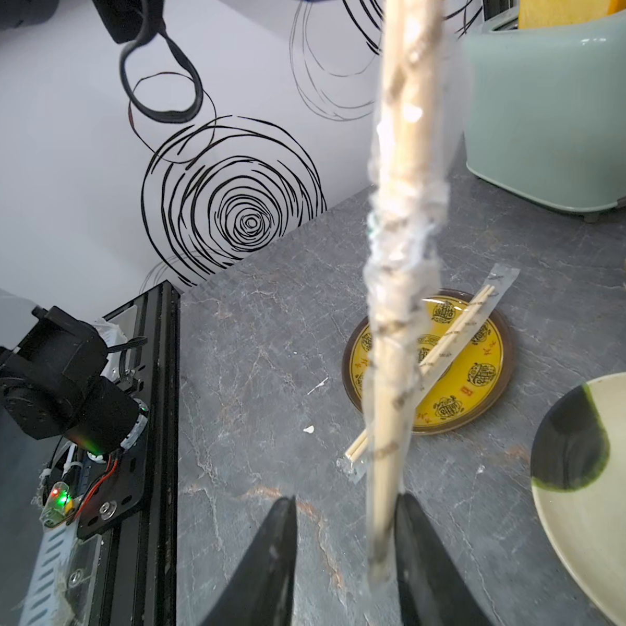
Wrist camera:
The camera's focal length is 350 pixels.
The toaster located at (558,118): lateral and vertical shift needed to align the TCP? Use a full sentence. Move 19.6 cm right and 9.3 cm up to align with the toaster located at (558,118).
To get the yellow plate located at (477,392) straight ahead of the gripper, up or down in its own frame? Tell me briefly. Move down.
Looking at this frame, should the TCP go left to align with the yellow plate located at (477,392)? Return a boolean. false
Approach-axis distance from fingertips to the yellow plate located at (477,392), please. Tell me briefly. The yellow plate located at (477,392) is 16.5 cm ahead.
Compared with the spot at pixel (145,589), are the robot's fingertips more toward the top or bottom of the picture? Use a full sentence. The robot's fingertips are closer to the top edge than the spot at pixel (145,589).
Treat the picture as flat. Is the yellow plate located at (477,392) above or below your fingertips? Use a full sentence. In the picture, the yellow plate located at (477,392) is above the fingertips.
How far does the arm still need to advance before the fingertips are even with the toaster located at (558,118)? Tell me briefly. About 30.3 cm along the axis.
